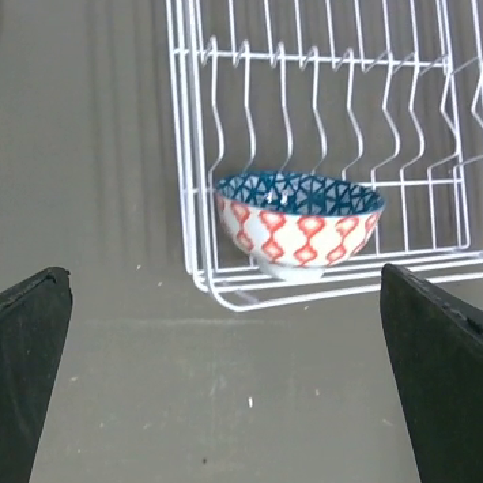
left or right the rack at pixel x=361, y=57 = right
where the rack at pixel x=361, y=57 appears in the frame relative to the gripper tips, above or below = above
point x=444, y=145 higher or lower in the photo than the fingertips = higher
